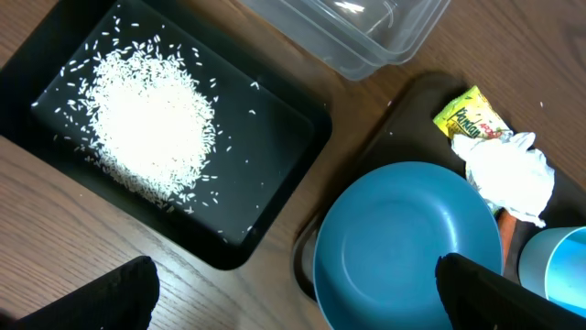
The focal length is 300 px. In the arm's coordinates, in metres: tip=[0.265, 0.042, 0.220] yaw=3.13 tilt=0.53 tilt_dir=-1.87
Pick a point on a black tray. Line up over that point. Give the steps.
Black tray: pixel (277, 137)
Going straight down, the gripper lands at: (257, 206)
Gap right in the image ≈ 0.020 m
Gap up in the image ≈ 0.074 m
Image right, in the arm's axes = (cos(yaw), sin(yaw)) = (cos(3.13), sin(3.13)) = (-1.000, 0.012)
Image up, in the arm's axes = (-sin(yaw), cos(yaw)) = (-0.012, -1.000)
Move = gap right × image right + gap up × image up = 0.020 × (-1.000, 0.012) + 0.074 × (-0.012, -1.000) = (-0.021, -0.074) m
Target = tip + move = (0.265, 0.042) + (-0.021, -0.074) = (0.244, -0.032) m
Length of the move = √((-0.021)² + (-0.074)²) = 0.077 m
Already lined up (within 0.02 m)? 0.077 ≥ 0.02, so no
